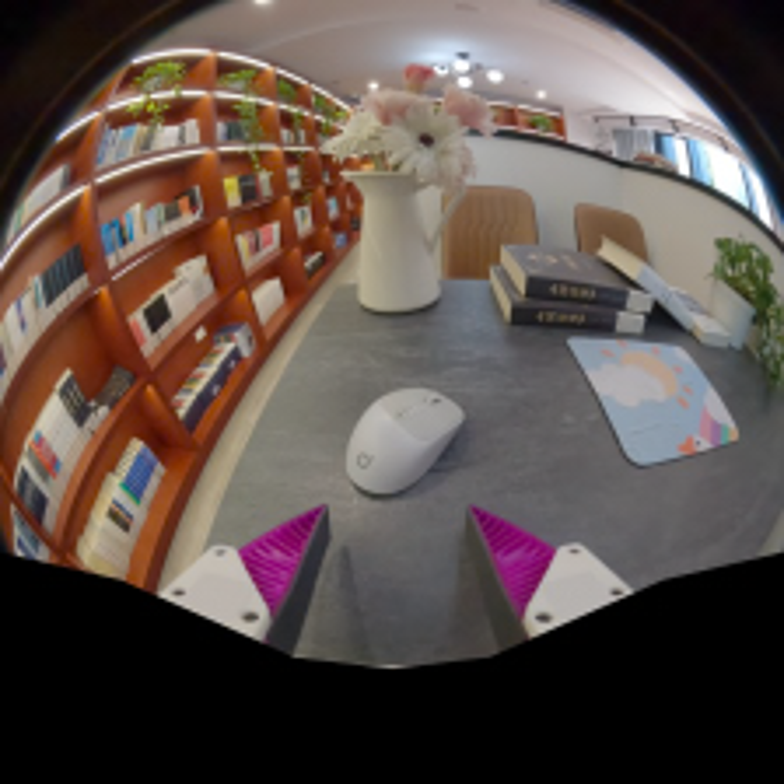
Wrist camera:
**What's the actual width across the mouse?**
2.5 inches

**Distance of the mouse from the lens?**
8.3 inches

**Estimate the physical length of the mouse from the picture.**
3.7 inches

